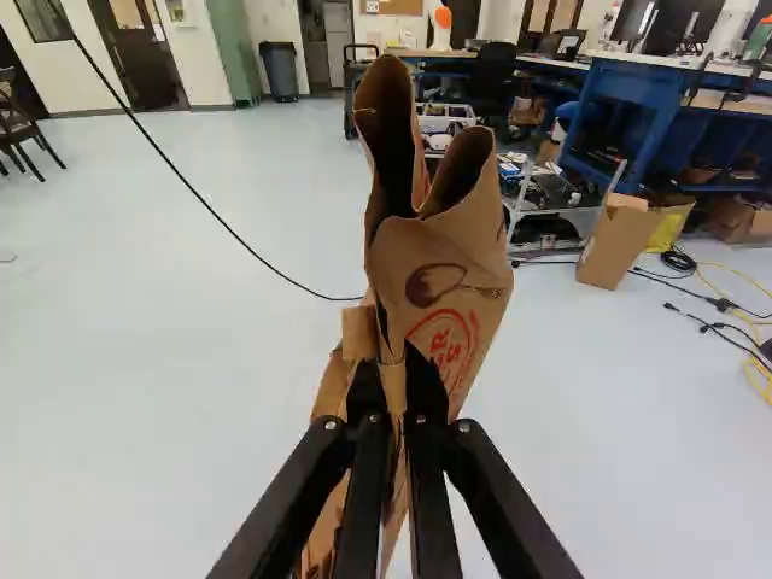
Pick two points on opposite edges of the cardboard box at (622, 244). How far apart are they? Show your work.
Physical span ≈ 25.3 cm
Endpoints: (593, 232), (640, 252)
Span in pixels = sqrt((640 - 593)^2 + (252 - 232)^2) = 51 px
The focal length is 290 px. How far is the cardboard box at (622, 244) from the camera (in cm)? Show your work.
Distance from the camera = focal length * physical span / span in pixels = 290 * 25.3 / 51 = 143.9 cm
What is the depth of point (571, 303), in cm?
153.5
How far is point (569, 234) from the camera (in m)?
1.855
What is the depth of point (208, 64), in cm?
445.8
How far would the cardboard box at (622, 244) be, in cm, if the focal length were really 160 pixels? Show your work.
Distance from the camera = focal length * physical span / span in pixels = 160 * 25.3 / 51 = 79.4 cm
